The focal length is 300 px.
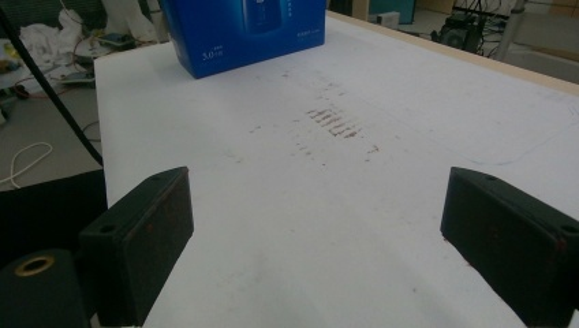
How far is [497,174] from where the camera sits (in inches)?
11.69

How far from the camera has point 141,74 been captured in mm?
594

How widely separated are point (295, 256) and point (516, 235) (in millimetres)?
193

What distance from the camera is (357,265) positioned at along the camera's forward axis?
23.6 centimetres

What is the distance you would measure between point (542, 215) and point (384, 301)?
0.168 m

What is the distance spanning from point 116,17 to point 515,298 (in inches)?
139.43

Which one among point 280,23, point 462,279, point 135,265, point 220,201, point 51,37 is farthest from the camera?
point 51,37

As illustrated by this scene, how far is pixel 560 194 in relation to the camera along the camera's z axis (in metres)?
0.271

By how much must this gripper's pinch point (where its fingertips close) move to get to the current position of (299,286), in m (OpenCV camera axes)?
(0.000, 0.085, 0.116)

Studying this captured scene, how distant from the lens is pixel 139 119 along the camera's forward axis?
0.454 meters

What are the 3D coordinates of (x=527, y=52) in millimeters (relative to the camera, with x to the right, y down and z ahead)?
(1567, -735, 1926)

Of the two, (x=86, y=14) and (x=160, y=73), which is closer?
(x=160, y=73)

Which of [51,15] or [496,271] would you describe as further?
[51,15]

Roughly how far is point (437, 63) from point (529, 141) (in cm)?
22.4

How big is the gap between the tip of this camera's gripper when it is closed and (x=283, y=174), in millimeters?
214

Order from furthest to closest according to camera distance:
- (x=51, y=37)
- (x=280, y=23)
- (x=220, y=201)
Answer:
(x=51, y=37), (x=280, y=23), (x=220, y=201)

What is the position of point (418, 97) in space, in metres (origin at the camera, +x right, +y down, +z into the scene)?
(0.186, -0.096, 0.422)

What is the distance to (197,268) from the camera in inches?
9.81

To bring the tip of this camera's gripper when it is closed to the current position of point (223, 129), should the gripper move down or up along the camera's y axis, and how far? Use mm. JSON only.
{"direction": "up", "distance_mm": 57}

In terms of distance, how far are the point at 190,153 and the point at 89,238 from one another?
1.056 feet

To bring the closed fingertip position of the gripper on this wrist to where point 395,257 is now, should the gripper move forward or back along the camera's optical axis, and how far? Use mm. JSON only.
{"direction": "forward", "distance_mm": 125}

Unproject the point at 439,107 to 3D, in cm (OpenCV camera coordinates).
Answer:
(20.4, -7.8, 40.0)

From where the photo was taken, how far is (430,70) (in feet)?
1.596

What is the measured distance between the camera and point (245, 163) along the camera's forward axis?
347mm

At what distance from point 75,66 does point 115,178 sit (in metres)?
3.420

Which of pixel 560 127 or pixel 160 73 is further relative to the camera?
pixel 160 73

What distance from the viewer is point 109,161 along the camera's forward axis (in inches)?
14.94
